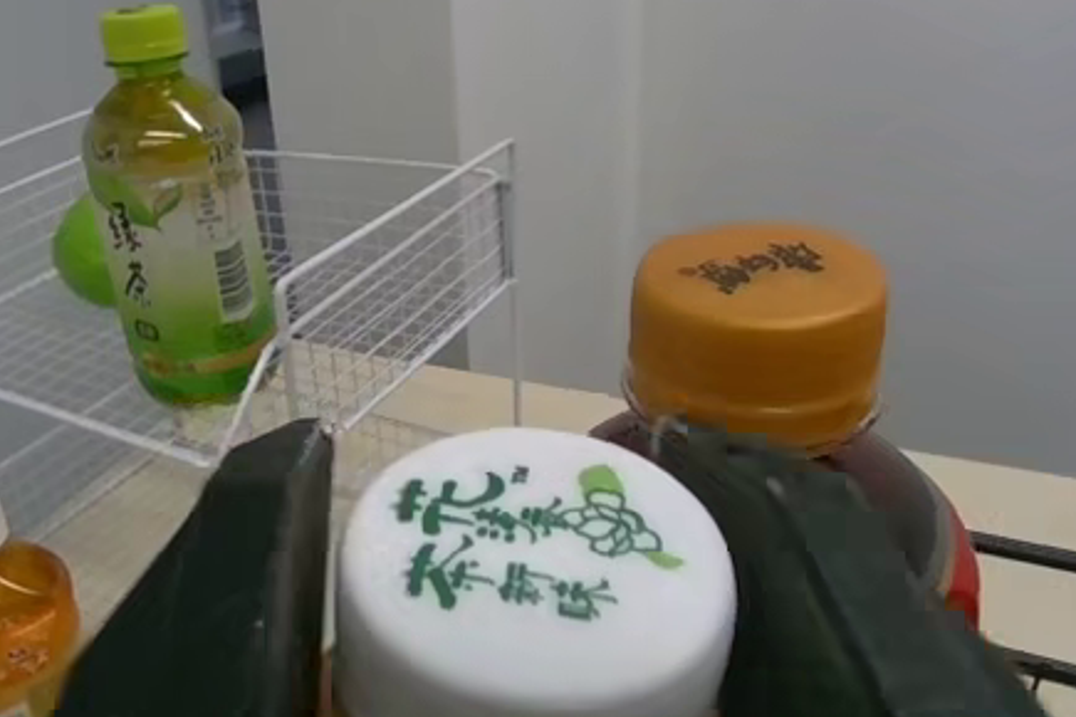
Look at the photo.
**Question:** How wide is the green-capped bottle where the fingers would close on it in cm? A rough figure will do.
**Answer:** 6

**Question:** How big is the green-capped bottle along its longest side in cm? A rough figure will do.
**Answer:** 15

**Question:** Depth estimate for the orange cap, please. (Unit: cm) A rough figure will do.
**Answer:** 11

